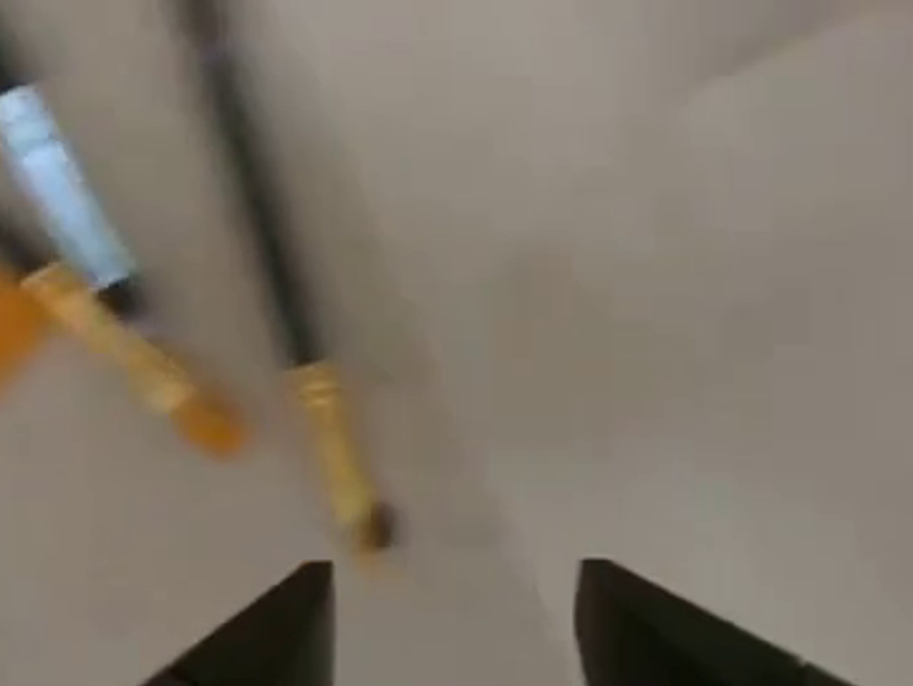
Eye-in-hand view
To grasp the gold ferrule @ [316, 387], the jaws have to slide left.
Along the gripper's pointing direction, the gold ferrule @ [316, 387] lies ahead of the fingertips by 0.038 m.
